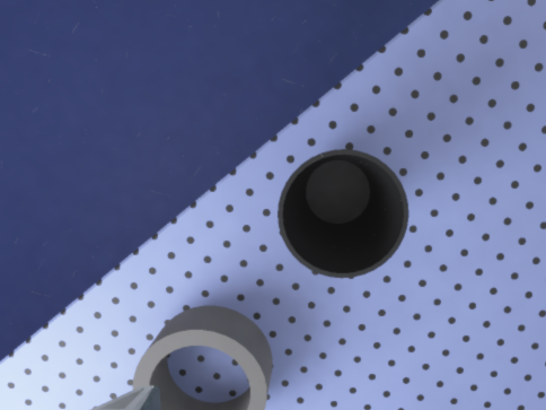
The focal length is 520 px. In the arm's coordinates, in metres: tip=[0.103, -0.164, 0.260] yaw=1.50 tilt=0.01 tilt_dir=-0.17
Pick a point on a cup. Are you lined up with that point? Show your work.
Cup: pixel (343, 214)
Going straight down, the gripper lands at: (332, 198)
Error right in the picture: about 0.009 m
Error up in the picture: about -0.012 m
Picture right, in the arm's axes = (cos(yaw), sin(yaw)) = (cos(1.50), sin(1.50)) = (0.071, 0.997)
Picture up, in the arm's axes = (-sin(yaw), cos(yaw)) = (-0.997, 0.071)
Move = error right * picture right + error up * picture up = 0.009 * (0.071, 0.997) + (-0.012) * (-0.997, 0.071) = (0.013, 0.008) m
Goal = tip + move = (0.103, -0.164) + (0.013, 0.008) = (0.116, -0.156) m
Distance to move = sqrt(0.013^2 + 0.008^2) = 0.015 m
Lined up (within 0.02 m)? 0.015 < 0.02, so yes
